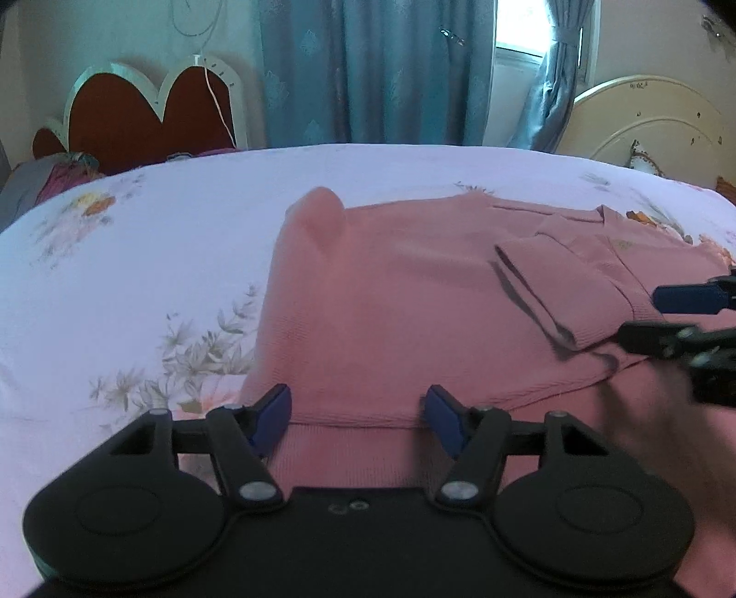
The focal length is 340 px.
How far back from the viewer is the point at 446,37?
86.0 cm

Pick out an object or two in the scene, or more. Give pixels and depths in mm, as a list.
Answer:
- pink knit sweater [391, 313]: 190 mm

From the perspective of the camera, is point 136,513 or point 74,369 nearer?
point 136,513

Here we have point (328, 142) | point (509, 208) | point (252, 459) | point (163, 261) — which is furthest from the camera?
point (328, 142)

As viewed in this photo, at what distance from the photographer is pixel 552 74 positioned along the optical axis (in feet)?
2.968

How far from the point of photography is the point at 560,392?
15.1 centimetres

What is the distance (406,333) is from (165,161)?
1.490 m

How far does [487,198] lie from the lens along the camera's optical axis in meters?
0.324

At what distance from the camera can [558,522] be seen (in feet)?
0.151

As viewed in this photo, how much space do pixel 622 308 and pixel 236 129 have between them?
1411 mm

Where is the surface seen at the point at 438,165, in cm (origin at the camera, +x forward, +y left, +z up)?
(39.7, -9.7, 18.5)

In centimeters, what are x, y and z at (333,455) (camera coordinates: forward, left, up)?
(13.5, 1.2, -6.0)

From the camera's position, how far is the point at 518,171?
393mm

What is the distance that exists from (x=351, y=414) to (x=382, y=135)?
1.247 m

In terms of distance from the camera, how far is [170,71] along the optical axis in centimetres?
97.2

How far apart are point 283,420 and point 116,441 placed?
0.068 metres

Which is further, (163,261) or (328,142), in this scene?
(328,142)

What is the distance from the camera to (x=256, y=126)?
3.883 ft
